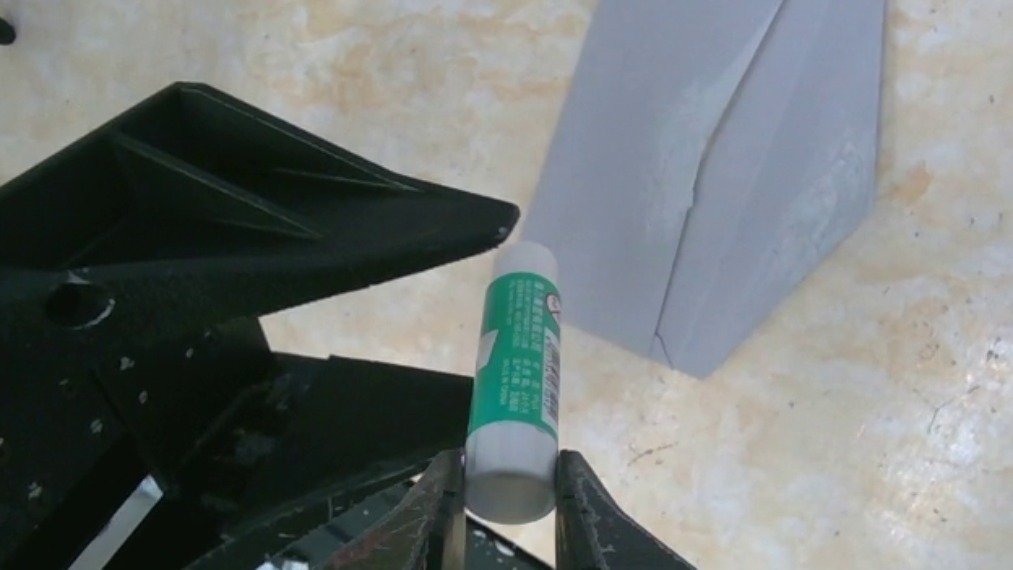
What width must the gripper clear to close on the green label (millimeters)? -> roughly 18 mm
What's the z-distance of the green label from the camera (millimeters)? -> roughly 160 mm
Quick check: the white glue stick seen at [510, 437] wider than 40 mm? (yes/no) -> no
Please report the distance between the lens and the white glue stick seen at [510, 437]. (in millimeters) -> roughly 139 mm
